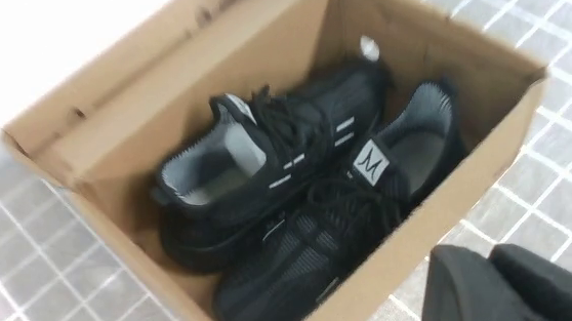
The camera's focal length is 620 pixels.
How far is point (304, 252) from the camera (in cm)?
48.0
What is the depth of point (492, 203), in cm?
55.5
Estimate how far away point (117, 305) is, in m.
0.56
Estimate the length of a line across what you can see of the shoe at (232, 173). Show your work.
True size ≈ 23.7 cm
Edges: (163, 245), (334, 70)
Apparent size = √((334 - 163)² + (245 - 70)²) = 245 px
